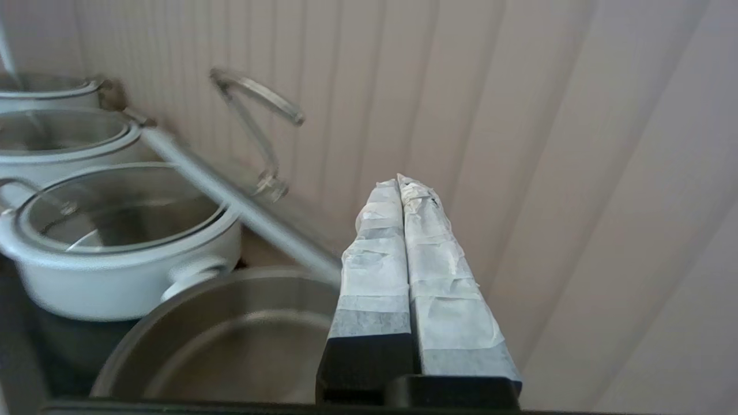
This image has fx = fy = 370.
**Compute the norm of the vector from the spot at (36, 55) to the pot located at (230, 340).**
169.4 cm.

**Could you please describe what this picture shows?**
Two gripper fingers wrapped in whitish tape point toward a pale grooved wall, with a round metal basin, a grey tube and several white pots with glass lids on the left.

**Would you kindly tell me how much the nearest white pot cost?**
Sorry, the photo can't show that.

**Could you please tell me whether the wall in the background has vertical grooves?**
Yes, it does.

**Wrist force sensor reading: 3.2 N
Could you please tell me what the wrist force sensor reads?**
It reads 3.2 N.

